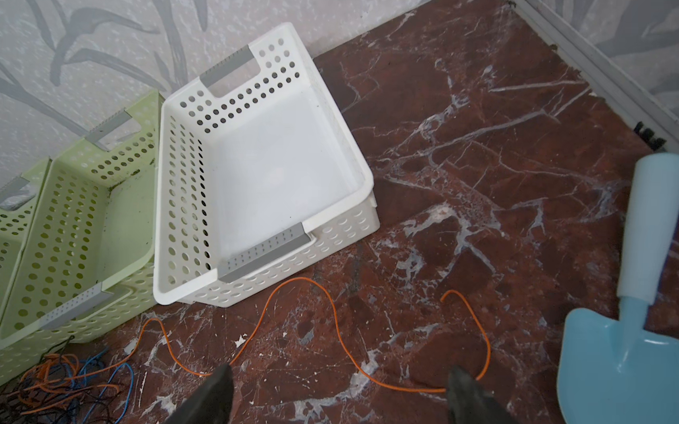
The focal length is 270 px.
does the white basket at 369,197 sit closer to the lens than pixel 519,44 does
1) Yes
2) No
1
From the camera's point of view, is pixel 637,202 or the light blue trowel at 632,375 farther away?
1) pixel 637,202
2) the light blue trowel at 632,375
1
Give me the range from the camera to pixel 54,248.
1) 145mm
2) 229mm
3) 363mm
3
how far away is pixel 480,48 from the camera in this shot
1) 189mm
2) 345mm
2
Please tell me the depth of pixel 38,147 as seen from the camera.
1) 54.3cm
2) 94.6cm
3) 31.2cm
1
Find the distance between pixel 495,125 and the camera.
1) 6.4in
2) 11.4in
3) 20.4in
2
